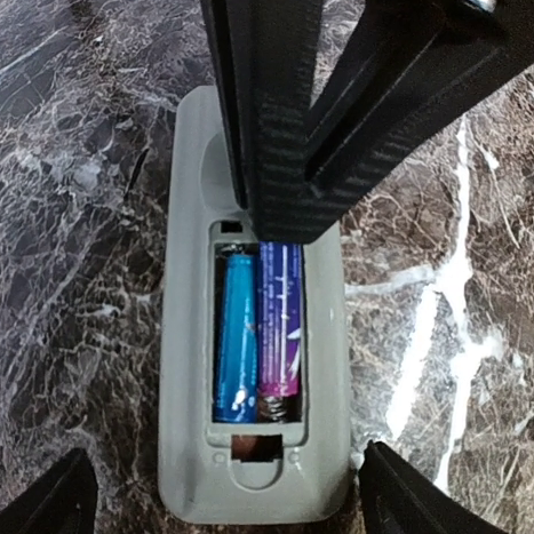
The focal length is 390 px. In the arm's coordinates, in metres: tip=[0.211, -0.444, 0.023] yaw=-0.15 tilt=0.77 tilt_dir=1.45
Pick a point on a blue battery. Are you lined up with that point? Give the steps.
Blue battery: pixel (236, 403)
Going straight down, the gripper lands at: (229, 469)
Gap right in the image ~ 0.002 m
Gap up in the image ~ 0.018 m
Image right, in the arm's axes = (cos(yaw), sin(yaw)) = (cos(-0.15), sin(-0.15)) = (0.989, -0.149)
Image up, in the arm's axes = (-sin(yaw), cos(yaw)) = (0.149, 0.989)
Move = gap right * image right + gap up * image up = 0.002 * (0.989, -0.149) + 0.018 * (0.149, 0.989) = (0.005, 0.018) m
New position = tip + move = (0.211, -0.444) + (0.005, 0.018) = (0.216, -0.426) m
Length of the move = sqrt(0.005**2 + 0.018**2) = 0.019 m
Lined up (within 0.02 m)? 0.019 < 0.02, so yes
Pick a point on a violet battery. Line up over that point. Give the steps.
Violet battery: pixel (279, 276)
Going straight down, the gripper lands at: (229, 469)
Gap right in the image ~ 0.013 m
Gap up in the image ~ 0.048 m
Image right, in the arm's axes = (cos(yaw), sin(yaw)) = (cos(-0.15), sin(-0.15)) = (0.989, -0.149)
Image up, in the arm's axes = (-sin(yaw), cos(yaw)) = (0.149, 0.989)
Move = gap right * image right + gap up * image up = 0.013 * (0.989, -0.149) + 0.048 * (0.149, 0.989) = (0.020, 0.046) m
New position = tip + move = (0.211, -0.444) + (0.020, 0.046) = (0.231, -0.398) m
Length of the move = sqrt(0.020**2 + 0.046**2) = 0.050 m
Lined up to begin with (within 0.02 m)? 0.050 >= 0.02, so no
